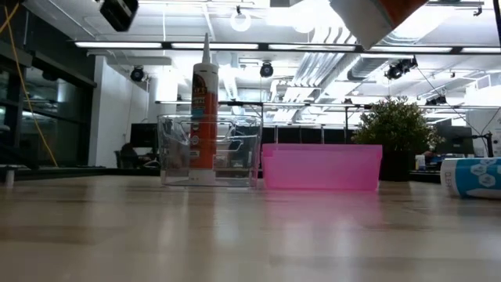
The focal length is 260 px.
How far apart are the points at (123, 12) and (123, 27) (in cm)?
2.7
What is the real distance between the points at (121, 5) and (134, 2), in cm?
2.3
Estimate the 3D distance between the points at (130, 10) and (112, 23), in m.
0.032
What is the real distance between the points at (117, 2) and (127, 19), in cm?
2.2
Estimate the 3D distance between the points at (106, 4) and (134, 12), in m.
0.034
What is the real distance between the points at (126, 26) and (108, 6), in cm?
2.9
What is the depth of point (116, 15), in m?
0.320
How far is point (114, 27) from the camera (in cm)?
33.8
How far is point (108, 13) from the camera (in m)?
0.318
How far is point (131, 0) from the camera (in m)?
0.358
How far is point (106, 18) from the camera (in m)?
0.326
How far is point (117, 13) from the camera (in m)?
0.321
